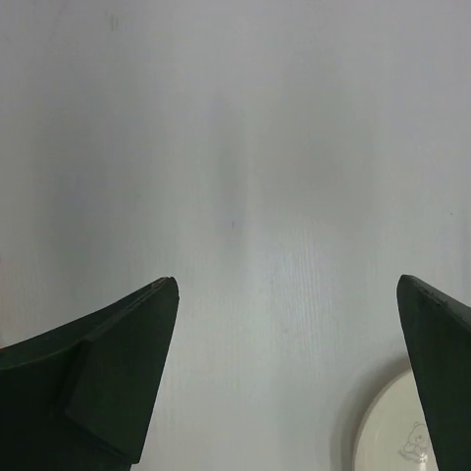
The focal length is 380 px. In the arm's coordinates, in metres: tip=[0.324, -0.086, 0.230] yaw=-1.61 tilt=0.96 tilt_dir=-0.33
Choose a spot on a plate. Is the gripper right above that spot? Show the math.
Plate: pixel (392, 437)
Going straight down, the gripper lands at: (200, 265)
Gap right in the picture ~ 0.214 m
Gap up in the picture ~ -0.199 m
Picture right, in the arm's axes = (cos(yaw), sin(yaw)) = (cos(-1.61), sin(-1.61)) = (-0.039, -0.999)
Picture up, in the arm's axes = (-sin(yaw), cos(yaw)) = (0.999, -0.039)
Move = gap right * picture right + gap up * picture up = 0.214 * (-0.039, -0.999) + (-0.199) * (0.999, -0.039) = (-0.207, -0.206) m
Goal = tip + move = (0.324, -0.086) + (-0.207, -0.206) = (0.117, -0.292) m
Distance to move = sqrt((-0.207)**2 + (-0.206)**2) = 0.292 m
Lined up (within 0.02 m)? 0.292 >= 0.02, so no
